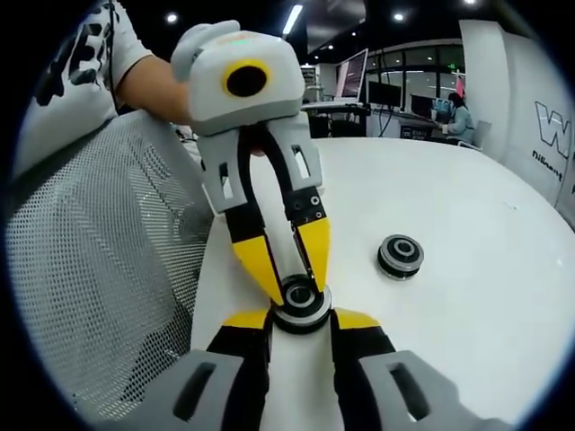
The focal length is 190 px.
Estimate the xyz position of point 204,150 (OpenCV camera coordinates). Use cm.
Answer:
(-6.4, -4.9, 11.5)

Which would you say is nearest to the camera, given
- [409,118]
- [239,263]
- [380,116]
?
[239,263]

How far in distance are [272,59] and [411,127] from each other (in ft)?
6.83

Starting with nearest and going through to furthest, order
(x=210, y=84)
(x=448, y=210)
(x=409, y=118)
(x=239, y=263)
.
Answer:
(x=210, y=84) < (x=239, y=263) < (x=448, y=210) < (x=409, y=118)

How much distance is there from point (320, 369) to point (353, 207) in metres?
0.19

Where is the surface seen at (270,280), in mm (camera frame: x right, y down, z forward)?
(-15, 36, 110)

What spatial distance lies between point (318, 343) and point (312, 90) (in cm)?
374.9

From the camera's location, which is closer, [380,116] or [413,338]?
[413,338]

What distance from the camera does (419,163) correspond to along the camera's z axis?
372mm

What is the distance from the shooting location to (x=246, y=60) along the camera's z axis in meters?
0.07

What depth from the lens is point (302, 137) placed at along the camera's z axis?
12.2cm

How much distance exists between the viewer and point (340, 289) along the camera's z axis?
14.2 cm

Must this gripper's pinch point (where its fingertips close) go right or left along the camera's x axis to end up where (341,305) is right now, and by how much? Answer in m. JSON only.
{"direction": "right", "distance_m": 0.030}

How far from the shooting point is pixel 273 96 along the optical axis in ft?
0.30

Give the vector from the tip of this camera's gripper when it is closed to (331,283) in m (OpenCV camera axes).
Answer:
(0.025, -0.010, 0.022)

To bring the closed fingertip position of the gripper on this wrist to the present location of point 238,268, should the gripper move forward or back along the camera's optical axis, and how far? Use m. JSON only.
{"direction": "forward", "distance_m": 0.040}

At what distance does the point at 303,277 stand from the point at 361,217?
120 millimetres

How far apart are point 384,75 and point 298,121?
4.16 m

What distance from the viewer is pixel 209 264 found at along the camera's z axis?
172 millimetres

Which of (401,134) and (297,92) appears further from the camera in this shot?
(401,134)

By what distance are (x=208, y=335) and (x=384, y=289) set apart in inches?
5.61

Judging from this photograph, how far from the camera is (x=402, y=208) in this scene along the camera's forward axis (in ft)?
0.75

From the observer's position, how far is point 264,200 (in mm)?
262

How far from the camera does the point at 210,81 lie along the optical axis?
7.4 centimetres

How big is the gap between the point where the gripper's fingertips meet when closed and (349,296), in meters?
0.04

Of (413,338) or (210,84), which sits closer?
(210,84)

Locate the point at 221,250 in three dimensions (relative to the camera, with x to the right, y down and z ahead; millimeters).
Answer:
(-78, 31, 187)
